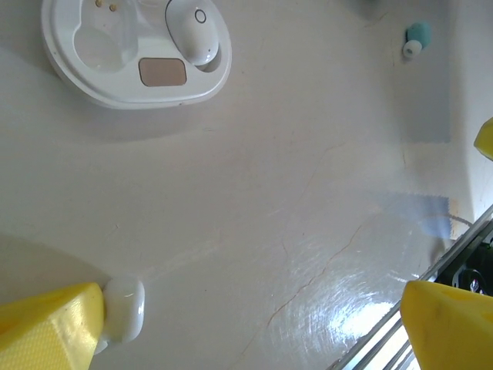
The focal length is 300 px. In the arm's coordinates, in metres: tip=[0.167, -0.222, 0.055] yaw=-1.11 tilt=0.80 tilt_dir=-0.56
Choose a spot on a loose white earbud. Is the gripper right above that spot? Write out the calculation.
Loose white earbud: pixel (124, 309)
Where the gripper would land: (185, 265)
Gap right in the picture ≈ -0.027 m
Gap up in the picture ≈ -0.009 m
Picture right, in the arm's axes = (cos(yaw), sin(yaw)) = (cos(-1.11), sin(-1.11)) = (0.445, -0.896)
Picture up, in the arm's axes = (-sin(yaw), cos(yaw)) = (0.896, 0.445)
Move = gap right × picture right + gap up × picture up = -0.027 × (0.445, -0.896) + (-0.009) × (0.896, 0.445) = (-0.020, 0.020) m
Goal = tip + move = (0.167, -0.222) + (-0.020, 0.020) = (0.147, -0.202) m
Length of the move = √((-0.020)² + 0.020²) = 0.028 m
Lined up (within 0.02 m)? 0.028 ≥ 0.02, so no
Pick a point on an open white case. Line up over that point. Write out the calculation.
Open white case: pixel (101, 77)
Where the gripper would land: (185, 265)
Gap right in the picture ≈ -0.035 m
Gap up in the picture ≈ 0.067 m
Picture right, in the arm's axes = (cos(yaw), sin(yaw)) = (cos(-1.11), sin(-1.11)) = (0.445, -0.896)
Picture up, in the arm's axes = (-sin(yaw), cos(yaw)) = (0.896, 0.445)
Move = gap right × picture right + gap up × picture up = -0.035 × (0.445, -0.896) + 0.067 × (0.896, 0.445) = (0.044, 0.061) m
Goal = tip + move = (0.167, -0.222) + (0.044, 0.061) = (0.211, -0.161) m
Length of the move = √(0.044² + 0.061²) = 0.075 m
Already lined up (within 0.02 m)? 0.075 ≥ 0.02, so no
